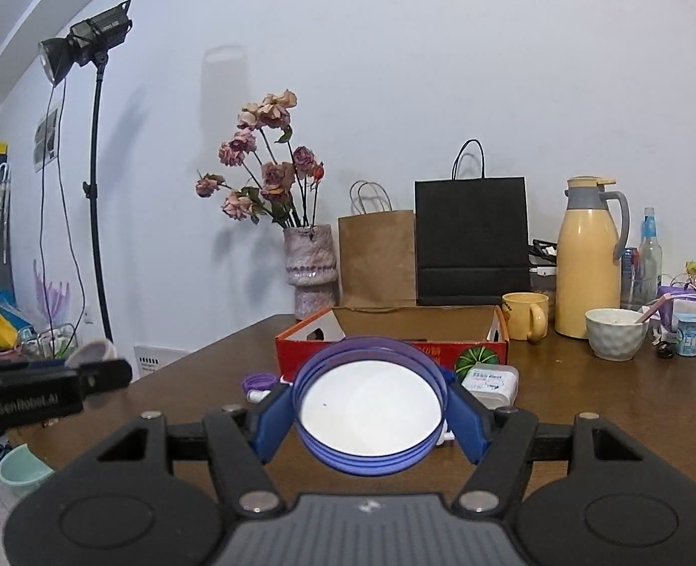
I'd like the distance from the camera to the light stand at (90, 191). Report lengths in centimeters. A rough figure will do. 87 cm
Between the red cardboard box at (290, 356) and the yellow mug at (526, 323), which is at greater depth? the yellow mug
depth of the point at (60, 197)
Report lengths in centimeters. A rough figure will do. 151 cm
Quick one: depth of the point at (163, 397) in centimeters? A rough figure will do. 51 cm
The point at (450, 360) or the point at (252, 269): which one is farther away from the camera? the point at (252, 269)
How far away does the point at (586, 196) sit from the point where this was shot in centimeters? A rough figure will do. 59 cm
